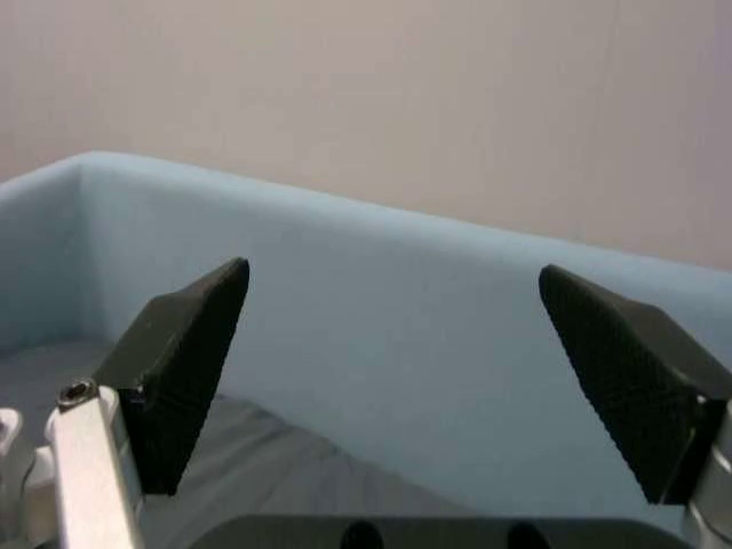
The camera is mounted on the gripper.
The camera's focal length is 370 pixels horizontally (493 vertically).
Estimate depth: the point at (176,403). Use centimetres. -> Estimated at 8.4 centimetres.
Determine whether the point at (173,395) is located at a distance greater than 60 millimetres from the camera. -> yes
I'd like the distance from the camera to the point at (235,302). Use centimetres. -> Roughly 11.4 centimetres.
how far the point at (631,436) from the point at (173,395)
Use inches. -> I'd say 4.2 inches.
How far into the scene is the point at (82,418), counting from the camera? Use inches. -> It's 2.7 inches away.
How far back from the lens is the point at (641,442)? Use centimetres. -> About 8.6 centimetres from the camera.
